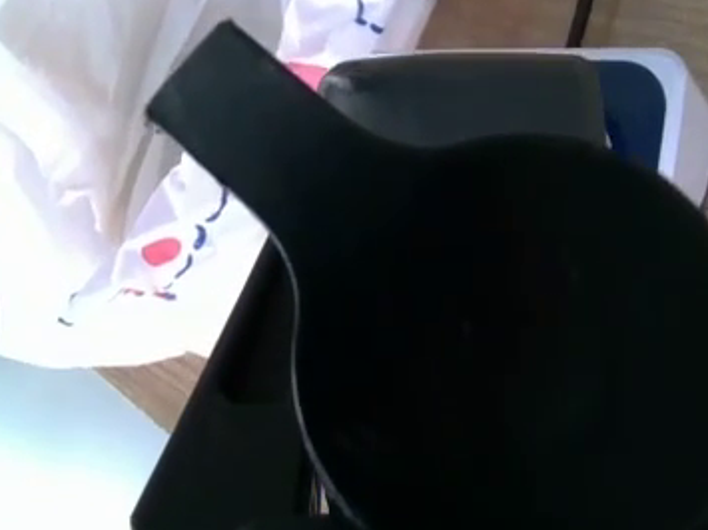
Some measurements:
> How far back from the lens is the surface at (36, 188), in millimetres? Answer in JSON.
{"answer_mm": 293}
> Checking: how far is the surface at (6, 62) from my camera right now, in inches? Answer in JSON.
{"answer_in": 12.3}
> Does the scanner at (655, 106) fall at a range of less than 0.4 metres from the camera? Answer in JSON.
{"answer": true}
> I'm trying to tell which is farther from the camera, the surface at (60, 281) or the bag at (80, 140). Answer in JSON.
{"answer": "bag at (80, 140)"}
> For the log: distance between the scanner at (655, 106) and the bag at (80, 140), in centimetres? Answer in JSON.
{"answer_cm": 28.0}
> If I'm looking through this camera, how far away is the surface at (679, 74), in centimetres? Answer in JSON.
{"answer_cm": 14.2}
